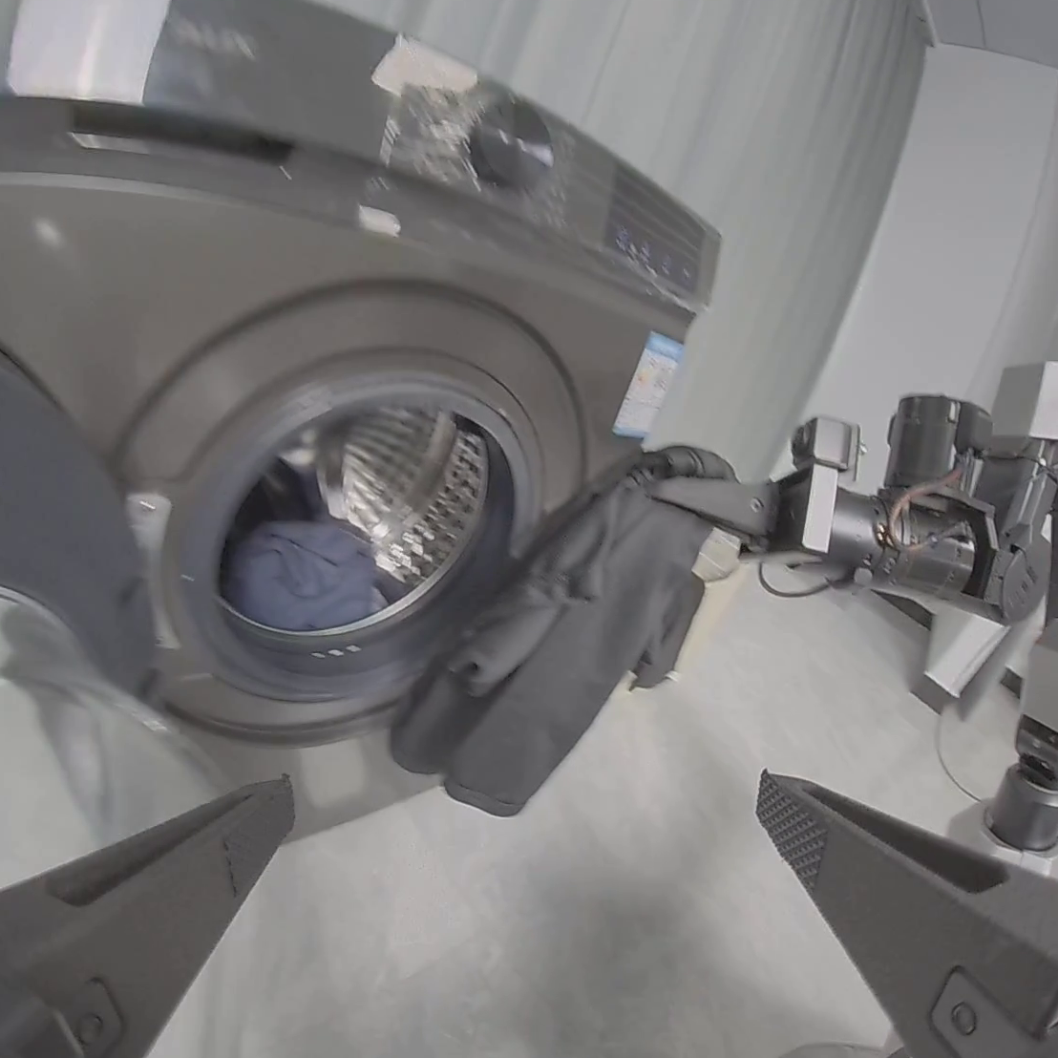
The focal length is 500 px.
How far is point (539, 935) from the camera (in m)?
0.56
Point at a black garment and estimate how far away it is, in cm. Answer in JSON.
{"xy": [602, 599], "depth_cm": 28.6}
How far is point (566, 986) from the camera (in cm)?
50.6
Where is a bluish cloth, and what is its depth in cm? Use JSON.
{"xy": [296, 574], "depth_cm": 55.6}
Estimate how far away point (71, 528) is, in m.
0.17
